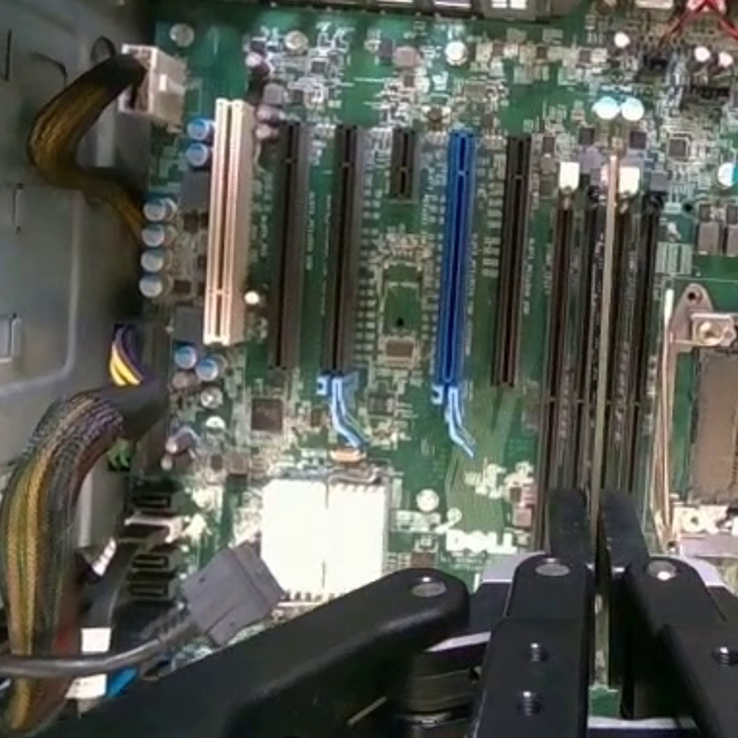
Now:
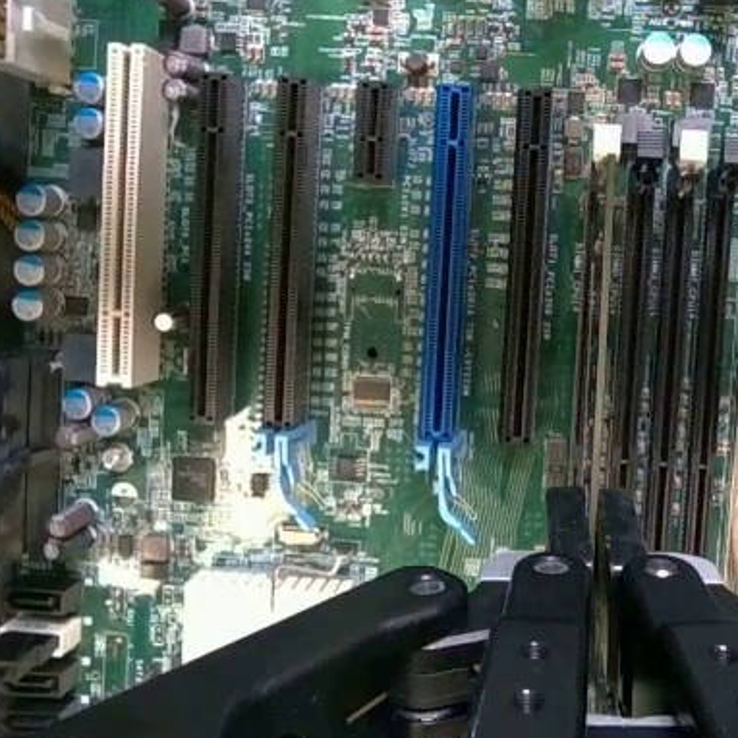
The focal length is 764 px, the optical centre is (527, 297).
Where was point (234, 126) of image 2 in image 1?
[303, 158]
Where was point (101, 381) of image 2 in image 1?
[207, 340]
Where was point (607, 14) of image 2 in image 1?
[571, 81]
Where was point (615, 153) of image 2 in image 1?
[575, 183]
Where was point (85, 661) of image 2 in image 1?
[185, 549]
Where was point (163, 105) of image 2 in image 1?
[252, 142]
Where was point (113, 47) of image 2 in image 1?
[219, 101]
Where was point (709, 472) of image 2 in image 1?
[641, 408]
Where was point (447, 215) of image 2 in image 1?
[456, 224]
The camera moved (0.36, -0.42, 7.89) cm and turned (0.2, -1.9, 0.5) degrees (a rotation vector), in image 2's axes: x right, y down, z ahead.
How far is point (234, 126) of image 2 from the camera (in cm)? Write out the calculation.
Match in image 1: (303, 158)
Lens distortion: small
With the camera's turn undone = (303, 158) rotated by (-0.2, 1.9, -0.5) degrees = (329, 164)
Disparity in x = 329 - 234 = 95 px
Pixels from centre = 329 - 527 = -198 px
Depth = (focal length × move right - pixels from centre × move ahead) / disparity = (764 × 0.36 - (-198) × 7.89) / 95 = (275.04 - (-1562.22)) / 95 = 1837.26 / 95 = 19.3 cm
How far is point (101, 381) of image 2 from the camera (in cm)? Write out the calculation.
Match in image 1: (207, 340)
Lens distortion: small
With the camera's turn undone = (207, 340) rotated by (-0.2, 1.9, -0.5) degrees = (237, 345)
Disparity in x = 237 - 101 = 136 px
Pixels from centre = 237 - 527 = -290 px
Depth = (focal length × move right - pixels from centre × move ahead) / disparity = (764 × 0.36 - (-290) × 7.89) / 136 = (275.04 - (-2288.1)) / 136 = 2563.14 / 136 = 18.8 cm
